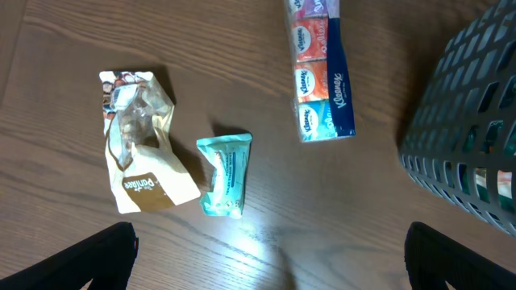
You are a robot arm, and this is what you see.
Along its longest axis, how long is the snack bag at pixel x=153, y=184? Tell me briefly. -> 0.226 metres.
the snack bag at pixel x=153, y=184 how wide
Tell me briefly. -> Best guess: 0.108 metres.
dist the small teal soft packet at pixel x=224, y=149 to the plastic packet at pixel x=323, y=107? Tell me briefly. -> Roughly 0.147 metres.
